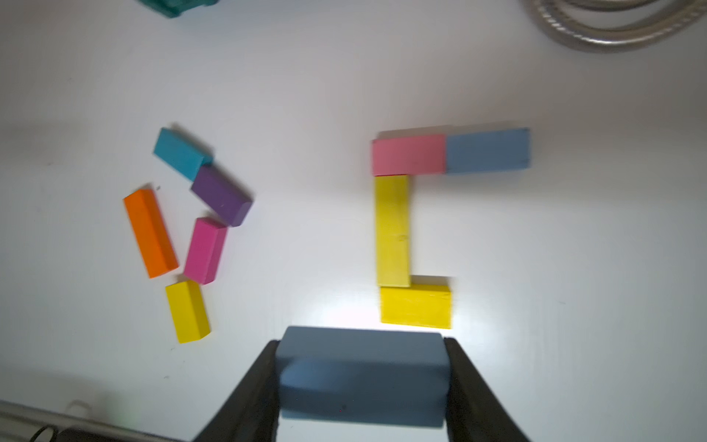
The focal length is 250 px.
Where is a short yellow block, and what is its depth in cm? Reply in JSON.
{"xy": [416, 305], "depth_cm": 21.1}
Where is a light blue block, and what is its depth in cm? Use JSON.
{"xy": [361, 383], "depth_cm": 8.2}
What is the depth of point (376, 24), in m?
0.221
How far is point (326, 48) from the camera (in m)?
0.232
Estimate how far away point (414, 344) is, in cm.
8.8
